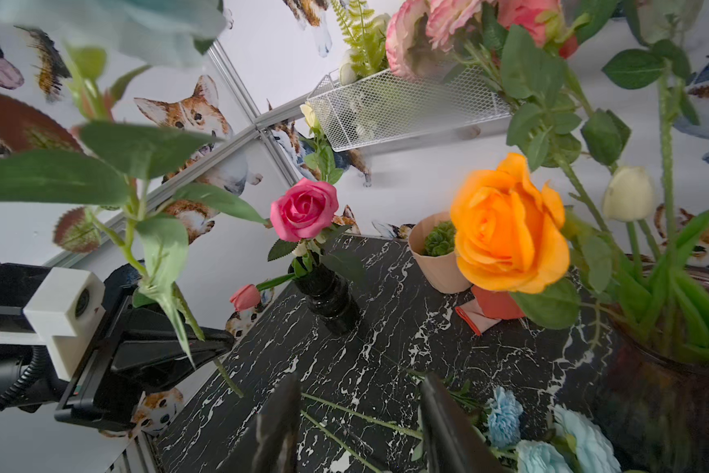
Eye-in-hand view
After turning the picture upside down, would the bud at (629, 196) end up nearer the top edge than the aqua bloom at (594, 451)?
no

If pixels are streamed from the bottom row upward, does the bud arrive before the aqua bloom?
no

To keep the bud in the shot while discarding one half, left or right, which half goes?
left

